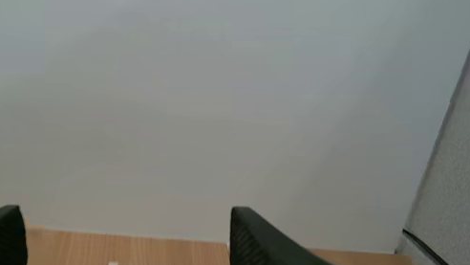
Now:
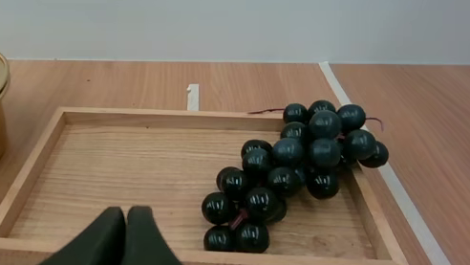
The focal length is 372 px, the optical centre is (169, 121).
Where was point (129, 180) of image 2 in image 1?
out of view
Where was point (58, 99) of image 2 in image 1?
out of view
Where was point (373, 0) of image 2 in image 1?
[268, 196]
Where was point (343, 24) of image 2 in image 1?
hidden
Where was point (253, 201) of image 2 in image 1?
out of view
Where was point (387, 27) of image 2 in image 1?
[281, 217]
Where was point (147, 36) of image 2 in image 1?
[75, 210]
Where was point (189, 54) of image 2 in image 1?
[113, 227]
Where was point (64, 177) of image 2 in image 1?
out of view
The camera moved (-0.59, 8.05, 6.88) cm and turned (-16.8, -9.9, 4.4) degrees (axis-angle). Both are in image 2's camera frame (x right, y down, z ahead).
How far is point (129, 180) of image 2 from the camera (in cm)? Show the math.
In image 1: out of view, so can't triangulate
Depth by eye ≈ 30.0 cm
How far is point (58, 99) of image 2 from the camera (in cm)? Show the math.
In image 1: out of view, so can't triangulate
Depth by eye ≈ 42.1 cm
